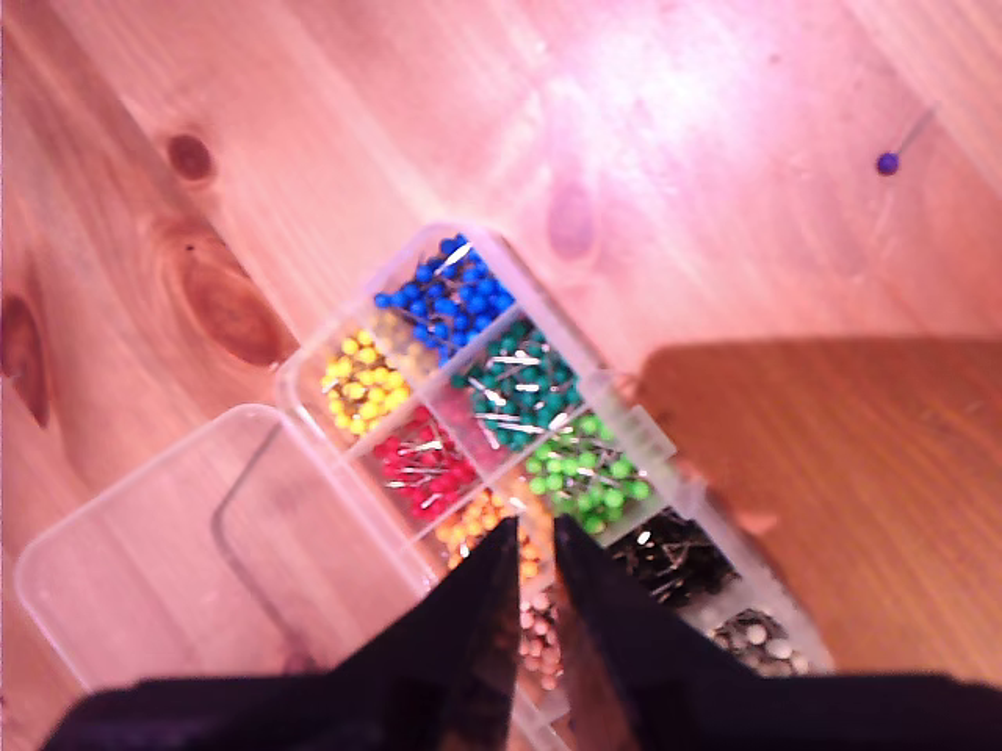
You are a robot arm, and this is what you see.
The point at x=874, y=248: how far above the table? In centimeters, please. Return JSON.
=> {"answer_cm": 0.0}
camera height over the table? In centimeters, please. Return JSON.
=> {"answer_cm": 15.2}
